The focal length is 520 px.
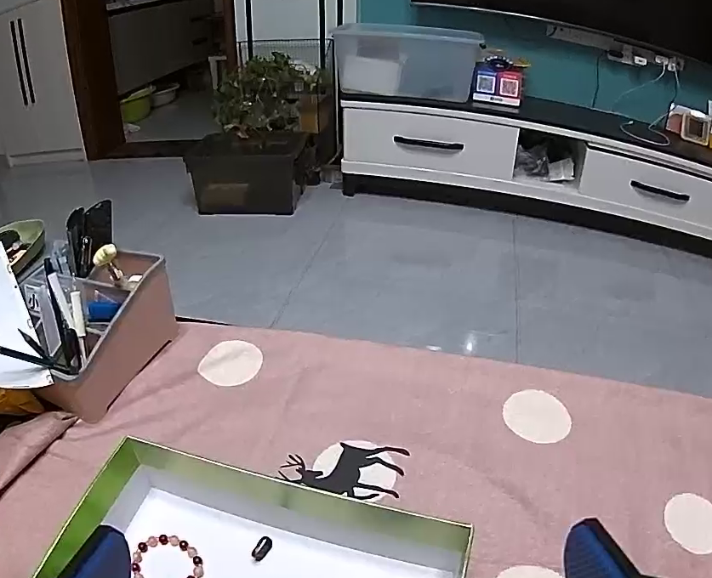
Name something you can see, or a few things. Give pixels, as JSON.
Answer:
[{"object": "red bead bracelet", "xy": [168, 566]}]

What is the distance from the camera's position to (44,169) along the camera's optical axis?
2.47m

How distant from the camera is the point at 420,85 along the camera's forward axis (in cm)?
167.8

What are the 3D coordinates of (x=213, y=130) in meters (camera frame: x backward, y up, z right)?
(-2.711, 0.887, -0.766)

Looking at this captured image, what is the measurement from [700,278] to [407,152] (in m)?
1.15

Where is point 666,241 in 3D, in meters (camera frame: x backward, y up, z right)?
(-1.730, 0.222, 1.162)

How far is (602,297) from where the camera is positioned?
1.47 metres

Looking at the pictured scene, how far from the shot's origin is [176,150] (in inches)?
96.93

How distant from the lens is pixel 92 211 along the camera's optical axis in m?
0.51

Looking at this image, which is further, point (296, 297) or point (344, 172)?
point (344, 172)

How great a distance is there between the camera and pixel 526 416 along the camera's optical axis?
1.608 feet

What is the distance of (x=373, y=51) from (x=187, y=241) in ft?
2.90

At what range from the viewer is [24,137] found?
2439 millimetres

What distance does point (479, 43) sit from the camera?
4.954 feet

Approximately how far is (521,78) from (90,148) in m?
2.08

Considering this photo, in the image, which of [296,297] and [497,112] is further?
[497,112]

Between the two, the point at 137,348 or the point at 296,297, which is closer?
the point at 137,348

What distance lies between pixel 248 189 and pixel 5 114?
182.9 cm
